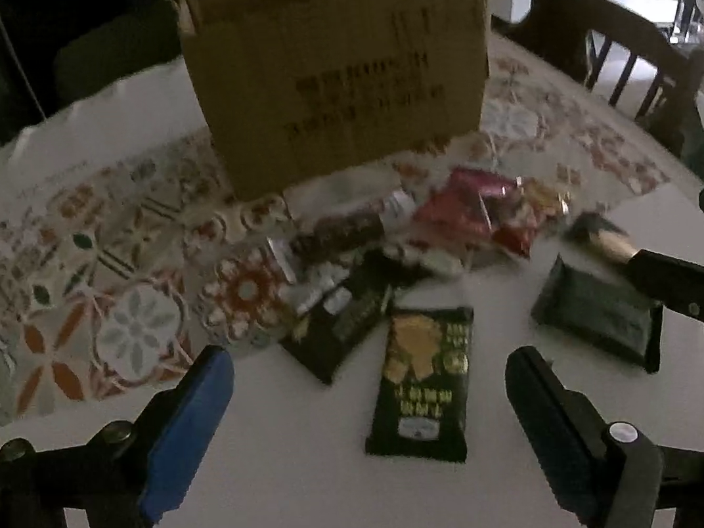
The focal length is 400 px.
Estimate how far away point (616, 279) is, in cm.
24.1
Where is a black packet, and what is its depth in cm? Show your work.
Position in the image: (422, 399)
Edge pixels: (380, 380), (468, 384)
Apparent span = √((468 − 380)² + (384 − 380)²) = 88 px
Real span ≈ 4.7 cm
Depth = focal length × real span ÷ apparent span = 400 × 4.7 ÷ 88 = 21.4 cm
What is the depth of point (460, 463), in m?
0.182
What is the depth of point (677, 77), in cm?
40.7
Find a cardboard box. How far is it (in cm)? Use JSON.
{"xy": [338, 64], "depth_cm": 26.2}
